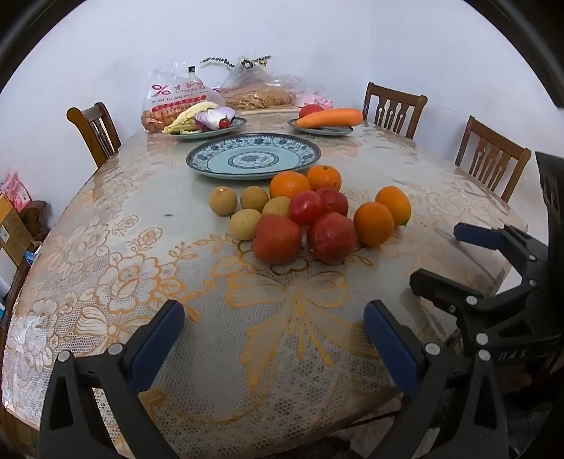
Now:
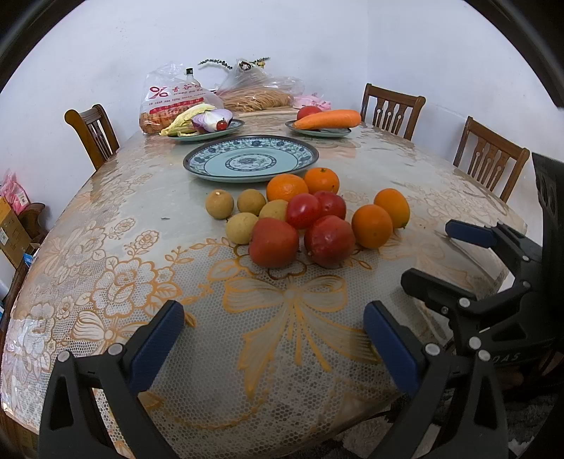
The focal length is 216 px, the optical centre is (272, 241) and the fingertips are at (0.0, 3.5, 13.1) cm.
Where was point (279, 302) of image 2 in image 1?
[281, 297]
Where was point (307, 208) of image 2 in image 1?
[310, 205]
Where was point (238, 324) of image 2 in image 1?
[241, 319]
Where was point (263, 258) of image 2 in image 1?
[266, 255]
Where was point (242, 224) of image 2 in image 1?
[245, 221]
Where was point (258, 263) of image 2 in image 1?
[261, 259]
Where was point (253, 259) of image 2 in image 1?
[256, 255]
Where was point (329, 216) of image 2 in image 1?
[331, 213]
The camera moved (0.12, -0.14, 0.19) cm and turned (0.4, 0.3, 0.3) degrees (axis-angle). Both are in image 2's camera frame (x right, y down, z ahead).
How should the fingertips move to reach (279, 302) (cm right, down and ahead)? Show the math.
In image 1: (281, 297)
Lens distortion: small
Without the rotation = (281, 297) rotated by (-0.4, -0.3, -0.3) degrees = (280, 299)
Shift in y = 299 − 302 = -3 px, too small to triangulate
Depth by eye ≈ 12.2 cm
Right of the camera = (x − centre x) × depth / focal length = (279 − 272) × 12.2 / 216 = 0.4 cm
Down from the camera = (y − centre y) × depth / focal length = (302 − 241) × 12.2 / 216 = 3.4 cm
From the fingertips = (right, down, depth) − fingertips = (0.4, 3.4, 12.2) − (0.0, 3.5, 13.1) = (0.4, -0.1, -0.9) cm
Between the fingers? yes
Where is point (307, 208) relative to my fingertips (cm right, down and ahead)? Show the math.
In image 1: (310, 205)
Lens distortion: small
Without the rotation = (310, 205) rotated by (-0.4, -0.3, -0.3) degrees = (309, 206)
Shift in x = 309 − 307 = 2 px, too small to triangulate
Depth by eye ≈ 13.9 cm
Right of the camera = (x − centre x) × depth / focal length = (307 − 272) × 13.9 / 216 = 2.3 cm
Down from the camera = (y − centre y) × depth / focal length = (208 − 241) × 13.9 / 216 = -2.1 cm
From the fingertips = (right, down, depth) − fingertips = (2.3, -2.1, 13.9) − (0.0, 3.5, 13.1) = (2.3, -5.6, 0.8) cm
Between the fingers? no
